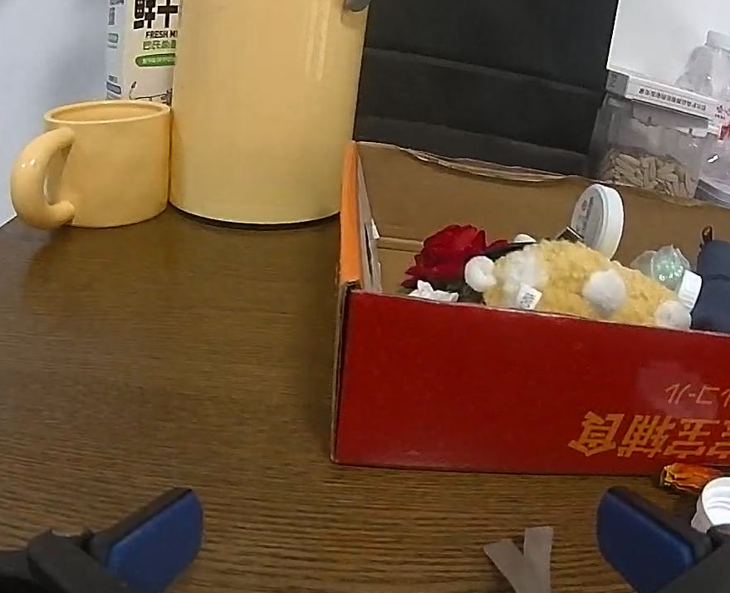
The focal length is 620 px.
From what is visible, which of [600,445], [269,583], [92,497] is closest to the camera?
[269,583]

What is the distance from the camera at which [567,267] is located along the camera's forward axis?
0.228 meters

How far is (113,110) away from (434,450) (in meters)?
0.379

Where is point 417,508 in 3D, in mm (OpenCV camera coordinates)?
(17, 72, 202)

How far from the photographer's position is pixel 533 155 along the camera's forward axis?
0.542 metres

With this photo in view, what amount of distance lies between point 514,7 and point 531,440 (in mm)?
425

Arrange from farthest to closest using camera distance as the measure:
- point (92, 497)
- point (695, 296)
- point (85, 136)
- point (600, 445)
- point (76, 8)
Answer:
point (76, 8)
point (85, 136)
point (695, 296)
point (600, 445)
point (92, 497)

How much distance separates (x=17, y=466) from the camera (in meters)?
0.193

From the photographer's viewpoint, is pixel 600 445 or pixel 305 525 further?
pixel 600 445

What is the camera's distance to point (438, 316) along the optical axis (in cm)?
18.6

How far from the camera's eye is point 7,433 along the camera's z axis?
209mm

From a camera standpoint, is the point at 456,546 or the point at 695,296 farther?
the point at 695,296

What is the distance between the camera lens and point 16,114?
0.645m

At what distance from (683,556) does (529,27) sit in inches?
19.94

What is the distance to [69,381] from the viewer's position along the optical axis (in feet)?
0.801

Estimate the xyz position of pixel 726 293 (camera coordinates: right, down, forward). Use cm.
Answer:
(17.3, -0.4, 26.2)

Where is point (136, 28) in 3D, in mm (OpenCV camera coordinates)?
(-185, -217, 444)

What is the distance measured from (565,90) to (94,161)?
1.297ft

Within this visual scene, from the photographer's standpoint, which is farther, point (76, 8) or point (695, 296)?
point (76, 8)

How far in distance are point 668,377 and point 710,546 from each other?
0.393 feet

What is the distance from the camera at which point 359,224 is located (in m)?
0.240

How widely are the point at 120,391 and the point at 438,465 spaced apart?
13.3cm

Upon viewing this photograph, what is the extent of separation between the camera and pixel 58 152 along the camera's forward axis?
14.26 inches
